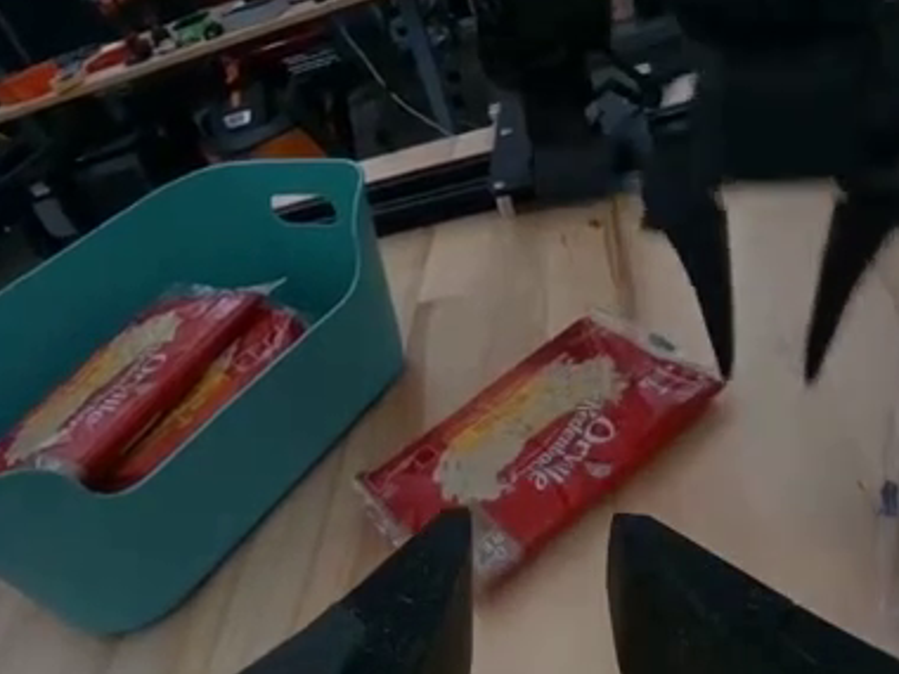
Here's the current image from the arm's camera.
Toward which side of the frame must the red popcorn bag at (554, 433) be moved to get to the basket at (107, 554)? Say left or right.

left

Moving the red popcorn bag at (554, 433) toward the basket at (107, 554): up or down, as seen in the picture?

down

